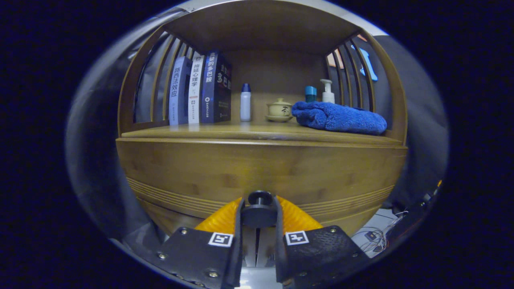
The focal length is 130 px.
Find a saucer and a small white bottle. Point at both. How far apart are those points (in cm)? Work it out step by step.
Saucer: pixel (272, 117), depth ≈ 37.2 cm
Small white bottle: pixel (245, 90), depth ≈ 36.3 cm
Gap across the image ≈ 12.7 cm
Depth gap = 37.2 - 36.3 = 0.9 cm
Distance = sqrt(gap across the image^2 + depth gap^2) = sqrt(12.7^2 + 0.9^2) = 12.7 cm
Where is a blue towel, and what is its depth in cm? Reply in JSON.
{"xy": [320, 115], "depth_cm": 18.6}
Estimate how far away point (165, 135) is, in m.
0.141
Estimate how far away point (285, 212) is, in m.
0.105
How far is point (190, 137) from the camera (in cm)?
13.9
